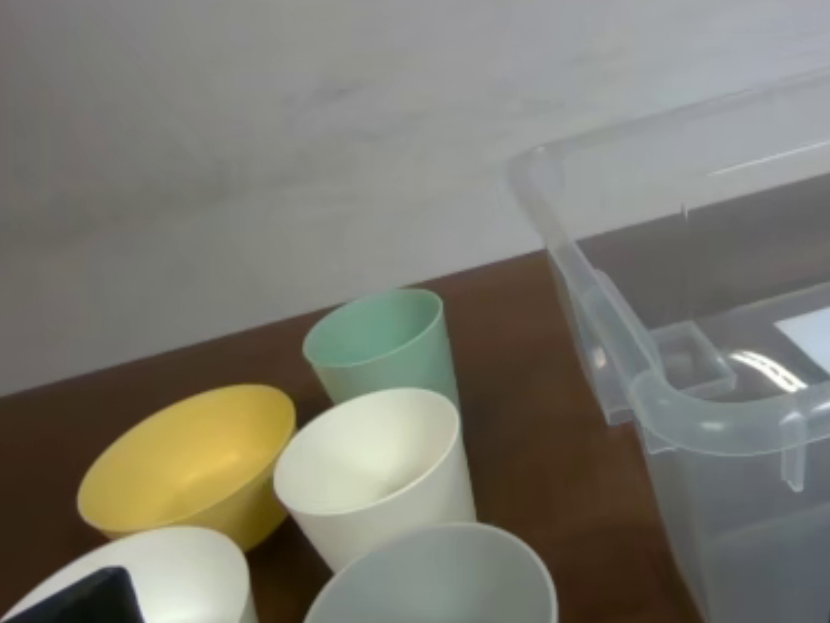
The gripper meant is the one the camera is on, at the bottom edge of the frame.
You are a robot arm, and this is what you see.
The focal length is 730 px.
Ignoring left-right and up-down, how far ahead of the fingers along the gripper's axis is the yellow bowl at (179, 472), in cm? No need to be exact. 28 centimetres or so.
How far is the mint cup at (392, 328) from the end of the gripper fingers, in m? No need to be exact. The gap is 0.31 metres.
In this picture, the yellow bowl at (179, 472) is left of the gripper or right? left
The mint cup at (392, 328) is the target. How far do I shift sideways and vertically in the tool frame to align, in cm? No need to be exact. To line the gripper up with the mint cup at (392, 328) in its own frame, it should move 6 centimetres to the left and 9 centimetres down.
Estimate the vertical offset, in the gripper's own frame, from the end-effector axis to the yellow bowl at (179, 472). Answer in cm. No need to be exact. Move the gripper 18 centimetres down.
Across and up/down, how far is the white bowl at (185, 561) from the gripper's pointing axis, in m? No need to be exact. It's 0.14 metres to the left and 0.16 metres down.
